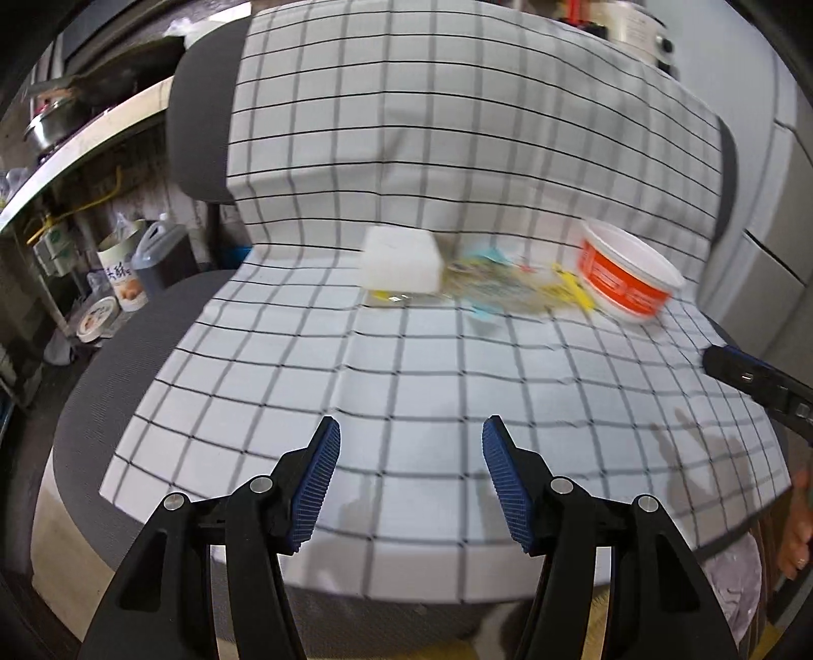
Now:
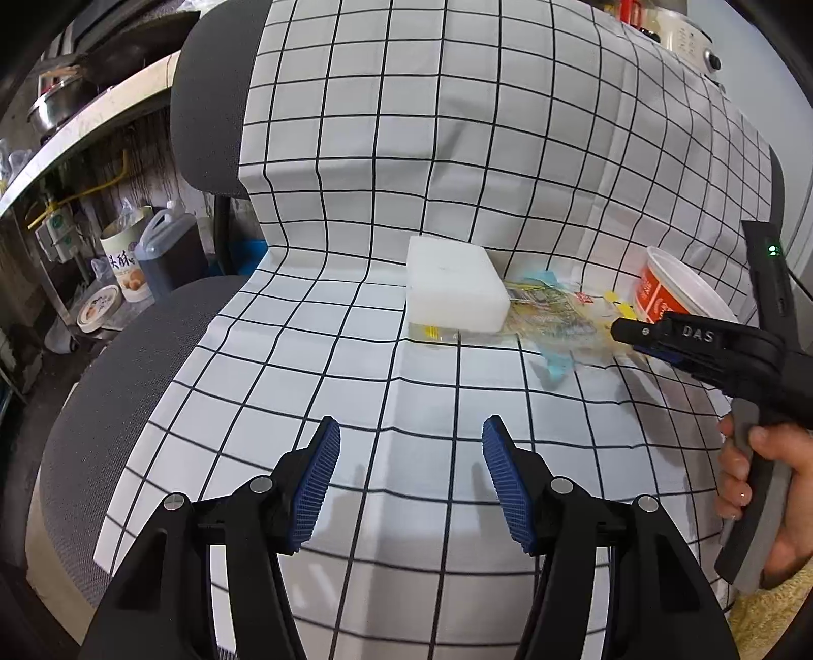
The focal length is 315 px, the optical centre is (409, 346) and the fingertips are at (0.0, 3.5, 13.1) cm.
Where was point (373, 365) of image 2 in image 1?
[336, 326]
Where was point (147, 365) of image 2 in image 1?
[141, 358]
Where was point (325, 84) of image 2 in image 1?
[294, 106]
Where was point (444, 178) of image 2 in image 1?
[392, 176]
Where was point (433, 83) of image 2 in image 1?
[378, 99]
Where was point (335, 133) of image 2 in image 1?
[302, 146]
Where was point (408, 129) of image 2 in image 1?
[359, 138]
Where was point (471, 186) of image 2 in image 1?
[415, 180]
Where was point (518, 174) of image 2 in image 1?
[455, 166]
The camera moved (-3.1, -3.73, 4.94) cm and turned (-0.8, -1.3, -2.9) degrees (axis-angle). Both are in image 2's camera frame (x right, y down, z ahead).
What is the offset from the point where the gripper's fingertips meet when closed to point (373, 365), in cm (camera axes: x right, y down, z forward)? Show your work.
In image 1: (336, 326)
Lens distortion: small
Corrected for the turn = (336, 326) rotated by (0.8, 1.3, 2.9) degrees = (345, 318)
Disparity in y = 318 - 365 = -47 px
Pixels from centre = 318 - 346 = -28 px
Depth = (focal length * move down - pixels from centre * move ahead) / disparity = (315 * (-3.73) - (-28) * 4.94) / (-47) = (-1174.95 - (-138.32)) / (-47) = -1036.63 / (-47) = 22.1 cm
Right of the camera = (x - centre x) * depth / focal length = (373 - 409) * 22.1 / 315 = -2.5 cm
Down from the camera = (y - centre y) * depth / focal length = (365 - 346) * 22.1 / 315 = 1.3 cm
Offset = (right, down, depth) - fingertips = (-2.5, 1.3, 22.1) - (0.0, 3.5, 13.1) = (-2.5, -2.2, 9.0) cm
Would the fingertips close on that exact spot? no
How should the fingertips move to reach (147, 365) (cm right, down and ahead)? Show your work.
In image 1: (141, 358)
Lens distortion: too large to triangulate
Depth by eye ≈ 19.3 cm
Right of the camera ≈ -21.8 cm
Down from the camera ≈ 1.6 cm
Offset = (right, down, depth) - fingertips = (-21.8, 1.6, 19.3) - (0.0, 3.5, 13.1) = (-21.8, -1.9, 6.2) cm
Would the fingertips close on that exact spot? no
